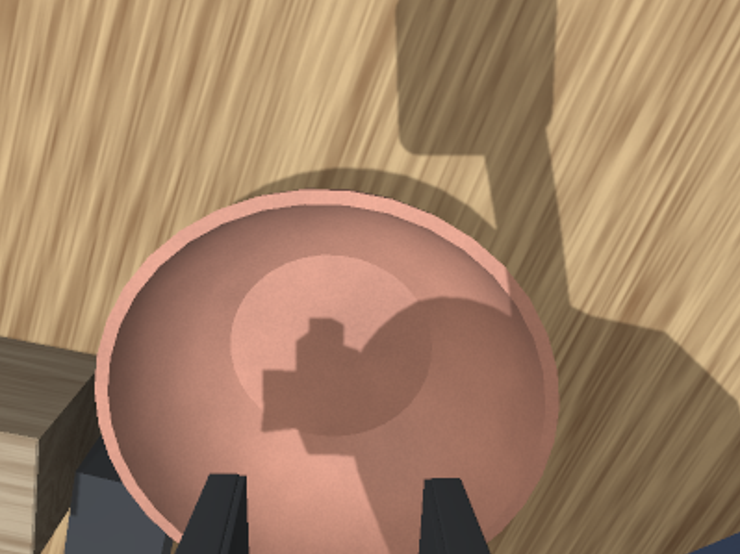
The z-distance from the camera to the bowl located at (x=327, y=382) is 17.3 cm.
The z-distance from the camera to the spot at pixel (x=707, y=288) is 16.8 cm.
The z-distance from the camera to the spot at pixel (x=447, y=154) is 15.5 cm.
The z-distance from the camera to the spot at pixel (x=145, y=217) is 16.0 cm.
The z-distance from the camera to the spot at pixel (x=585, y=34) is 14.5 cm.
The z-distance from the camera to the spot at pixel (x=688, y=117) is 15.2 cm.
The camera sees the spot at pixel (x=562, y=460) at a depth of 18.8 cm.
